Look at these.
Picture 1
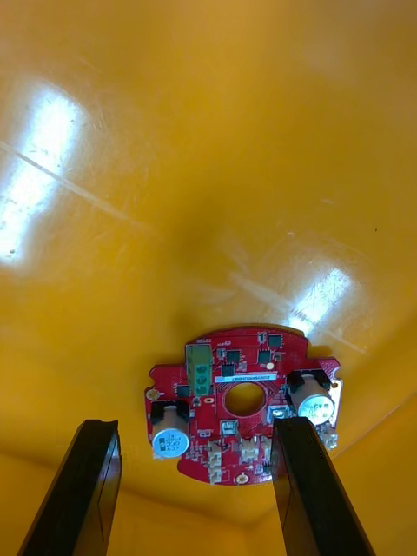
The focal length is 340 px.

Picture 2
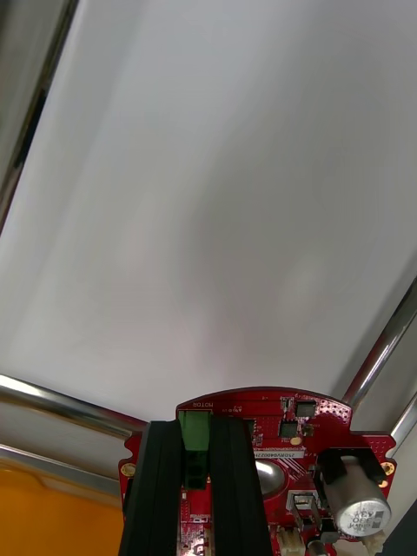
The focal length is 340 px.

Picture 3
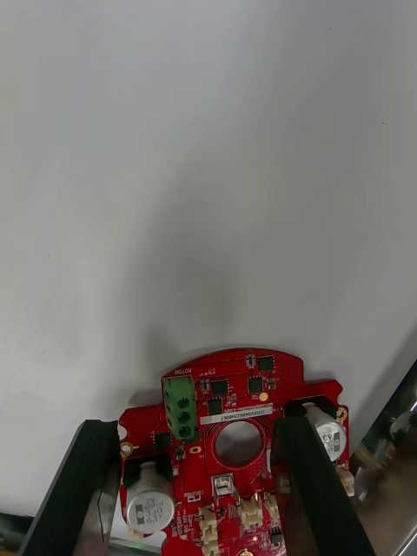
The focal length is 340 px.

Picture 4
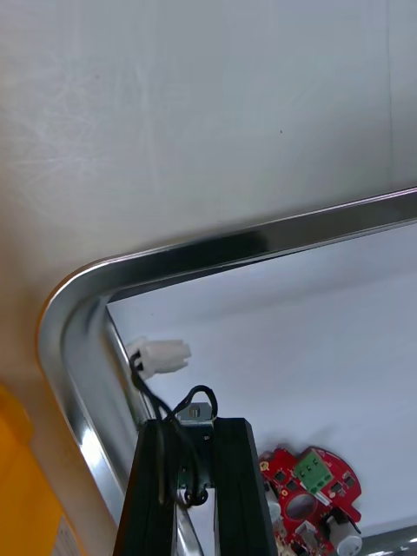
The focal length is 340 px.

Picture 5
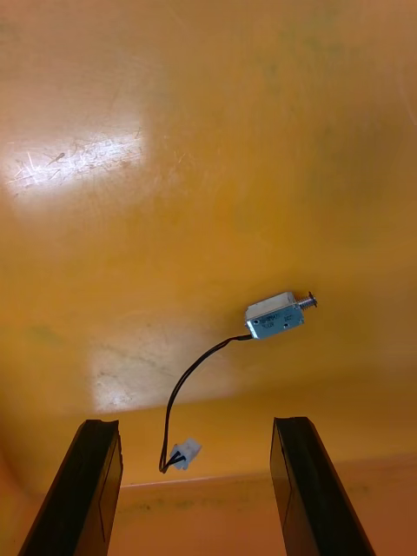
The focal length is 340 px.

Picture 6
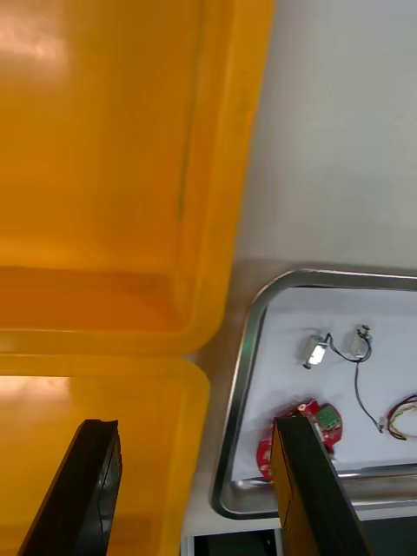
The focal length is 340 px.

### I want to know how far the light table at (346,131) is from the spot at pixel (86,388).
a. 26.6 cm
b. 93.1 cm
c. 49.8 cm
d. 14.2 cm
a

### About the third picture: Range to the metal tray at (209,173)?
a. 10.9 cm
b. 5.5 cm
a

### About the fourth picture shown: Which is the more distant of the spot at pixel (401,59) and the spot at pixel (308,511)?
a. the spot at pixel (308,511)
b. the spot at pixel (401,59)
a

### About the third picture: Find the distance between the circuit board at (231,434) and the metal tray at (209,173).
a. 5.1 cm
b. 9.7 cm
b

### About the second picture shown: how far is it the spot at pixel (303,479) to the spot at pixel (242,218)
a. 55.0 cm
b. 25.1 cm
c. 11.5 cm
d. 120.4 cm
c

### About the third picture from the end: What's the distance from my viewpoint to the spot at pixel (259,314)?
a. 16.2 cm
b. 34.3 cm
a

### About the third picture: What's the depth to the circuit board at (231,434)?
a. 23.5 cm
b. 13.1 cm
b

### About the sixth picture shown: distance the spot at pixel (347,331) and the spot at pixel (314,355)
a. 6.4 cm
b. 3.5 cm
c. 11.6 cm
b

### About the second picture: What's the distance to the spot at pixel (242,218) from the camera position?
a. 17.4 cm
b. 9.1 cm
a

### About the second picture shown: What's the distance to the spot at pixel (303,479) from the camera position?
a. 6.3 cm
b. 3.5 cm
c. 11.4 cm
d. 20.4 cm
c

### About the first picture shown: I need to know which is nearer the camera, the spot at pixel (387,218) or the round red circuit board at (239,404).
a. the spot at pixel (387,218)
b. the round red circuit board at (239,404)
a

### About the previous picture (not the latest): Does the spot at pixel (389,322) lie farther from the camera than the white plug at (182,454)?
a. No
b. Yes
a

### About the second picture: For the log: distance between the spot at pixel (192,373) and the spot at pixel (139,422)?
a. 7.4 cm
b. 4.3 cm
b

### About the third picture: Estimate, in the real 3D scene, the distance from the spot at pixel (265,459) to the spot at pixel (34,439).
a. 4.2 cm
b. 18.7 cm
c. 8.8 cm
c

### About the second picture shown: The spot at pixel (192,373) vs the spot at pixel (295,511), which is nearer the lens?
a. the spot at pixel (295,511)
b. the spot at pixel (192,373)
a

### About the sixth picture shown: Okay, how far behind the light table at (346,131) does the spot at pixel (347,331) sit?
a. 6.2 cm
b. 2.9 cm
a

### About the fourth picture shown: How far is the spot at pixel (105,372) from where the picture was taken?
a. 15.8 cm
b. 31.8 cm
a

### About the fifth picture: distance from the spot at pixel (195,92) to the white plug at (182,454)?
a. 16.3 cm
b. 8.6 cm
a

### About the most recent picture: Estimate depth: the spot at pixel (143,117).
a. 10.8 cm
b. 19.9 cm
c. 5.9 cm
b

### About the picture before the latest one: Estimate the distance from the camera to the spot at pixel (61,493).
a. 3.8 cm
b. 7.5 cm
b

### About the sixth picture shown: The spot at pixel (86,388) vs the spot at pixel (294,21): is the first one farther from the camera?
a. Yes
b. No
a

